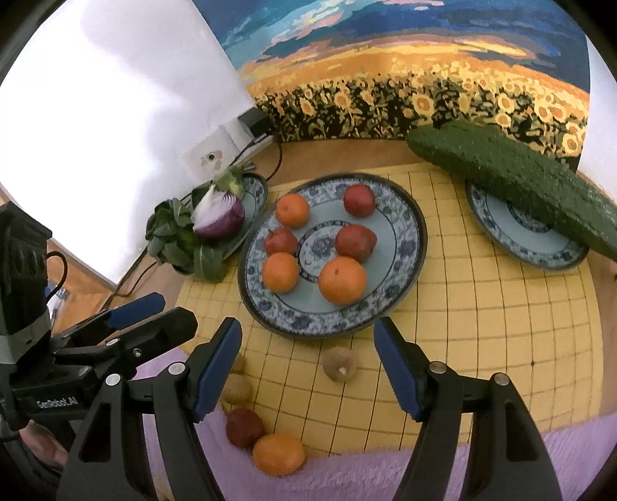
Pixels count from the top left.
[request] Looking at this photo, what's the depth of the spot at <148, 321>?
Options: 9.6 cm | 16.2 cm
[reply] 9.6 cm
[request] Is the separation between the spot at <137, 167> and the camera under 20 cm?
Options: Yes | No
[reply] No
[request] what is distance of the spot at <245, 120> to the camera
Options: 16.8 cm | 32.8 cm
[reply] 32.8 cm
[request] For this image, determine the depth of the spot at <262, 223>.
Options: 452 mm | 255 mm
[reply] 255 mm
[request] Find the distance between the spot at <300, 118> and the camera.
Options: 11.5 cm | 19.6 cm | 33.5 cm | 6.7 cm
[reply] 33.5 cm
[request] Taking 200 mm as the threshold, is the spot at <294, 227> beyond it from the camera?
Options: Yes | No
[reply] Yes
